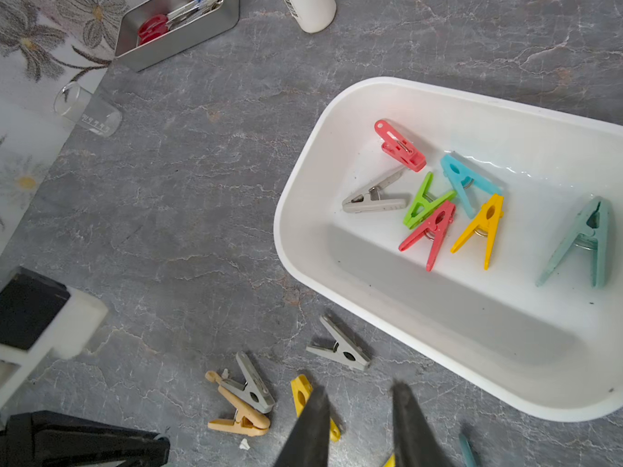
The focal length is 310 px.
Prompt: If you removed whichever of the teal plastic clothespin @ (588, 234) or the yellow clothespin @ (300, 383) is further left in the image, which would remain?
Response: The teal plastic clothespin

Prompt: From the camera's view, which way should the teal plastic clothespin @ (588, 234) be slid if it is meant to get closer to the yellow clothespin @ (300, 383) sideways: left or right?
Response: Left

